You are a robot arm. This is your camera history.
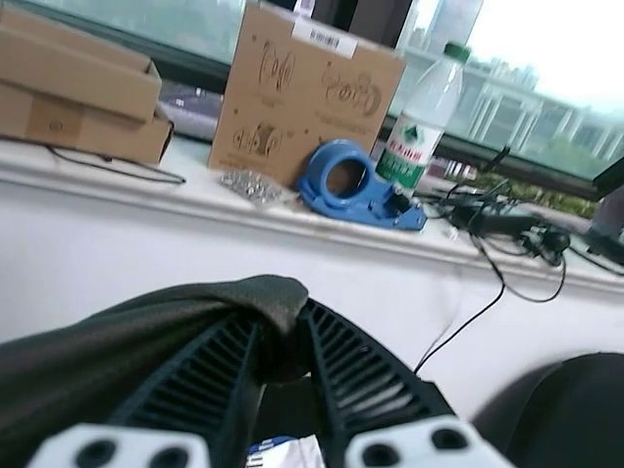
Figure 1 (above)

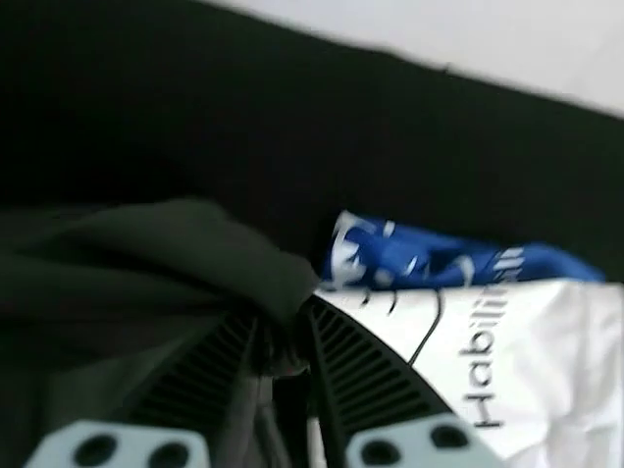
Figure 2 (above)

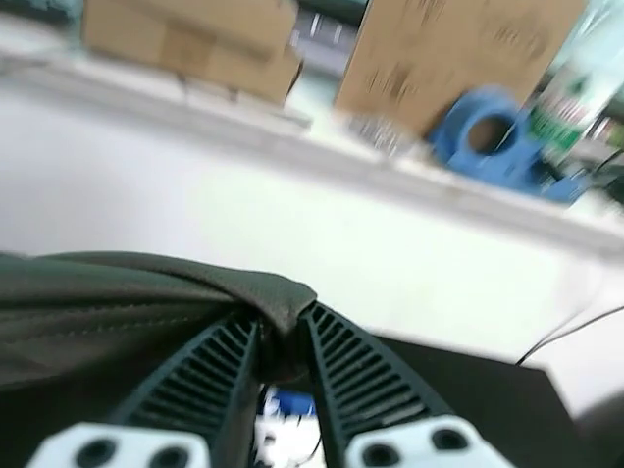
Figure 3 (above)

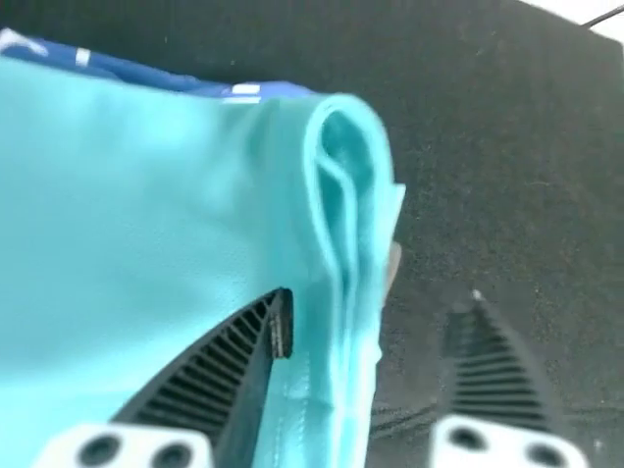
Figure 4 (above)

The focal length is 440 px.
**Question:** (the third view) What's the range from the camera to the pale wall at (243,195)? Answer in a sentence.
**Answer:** It's roughly 49 cm from the lens.

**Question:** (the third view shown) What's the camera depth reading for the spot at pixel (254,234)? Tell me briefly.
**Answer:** Around 53 cm.

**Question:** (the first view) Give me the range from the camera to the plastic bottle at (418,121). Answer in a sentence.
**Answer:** Its depth is about 58 cm.

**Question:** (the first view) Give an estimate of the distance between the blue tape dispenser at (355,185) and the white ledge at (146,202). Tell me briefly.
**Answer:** Roughly 26 cm in a straight line.

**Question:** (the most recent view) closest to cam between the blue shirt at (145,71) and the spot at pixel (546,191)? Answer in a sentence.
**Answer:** The closer one is the blue shirt at (145,71).

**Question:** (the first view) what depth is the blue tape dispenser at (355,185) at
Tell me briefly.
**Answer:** Around 58 cm.

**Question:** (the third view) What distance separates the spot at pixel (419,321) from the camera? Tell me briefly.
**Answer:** 62 cm.

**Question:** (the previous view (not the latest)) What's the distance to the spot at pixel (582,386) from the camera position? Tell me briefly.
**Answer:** About 69 cm.

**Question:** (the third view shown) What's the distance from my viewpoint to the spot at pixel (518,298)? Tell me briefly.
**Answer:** About 59 cm.

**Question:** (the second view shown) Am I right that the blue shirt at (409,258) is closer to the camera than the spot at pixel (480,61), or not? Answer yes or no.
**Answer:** Yes

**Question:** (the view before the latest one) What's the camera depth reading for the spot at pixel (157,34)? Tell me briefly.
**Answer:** Maybe 40 cm.

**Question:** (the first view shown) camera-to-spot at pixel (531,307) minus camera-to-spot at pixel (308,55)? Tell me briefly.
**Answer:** Looks like 21 cm.

